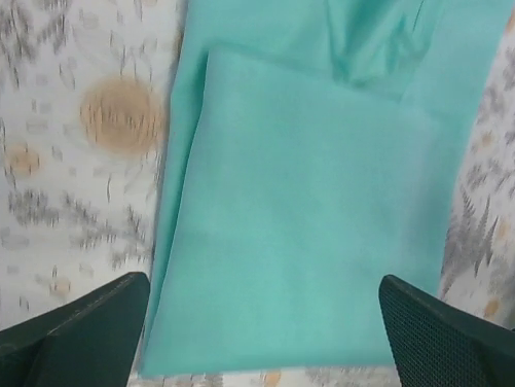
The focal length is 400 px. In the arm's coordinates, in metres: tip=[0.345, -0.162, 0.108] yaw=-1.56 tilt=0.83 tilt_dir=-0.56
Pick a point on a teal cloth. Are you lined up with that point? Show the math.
Teal cloth: pixel (317, 181)
Going straight down, the gripper lands at: (182, 238)
Offset right in the picture ≈ 0.081 m
Offset up in the picture ≈ 0.029 m
Picture right, in the arm's axes = (cos(yaw), sin(yaw)) = (cos(-1.56), sin(-1.56)) = (0.011, -1.000)
Picture up, in the arm's axes = (-sin(yaw), cos(yaw)) = (1.000, 0.011)
Move = offset right × picture right + offset up × picture up = 0.081 × (0.011, -1.000) + 0.029 × (1.000, 0.011) = (0.030, -0.081) m
Goal = tip + move = (0.345, -0.162) + (0.030, -0.081) = (0.375, -0.243) m
Length of the move = √(0.030² + (-0.081)²) = 0.086 m
Lined up (within 0.02 m)? 0.086 ≥ 0.02, so no
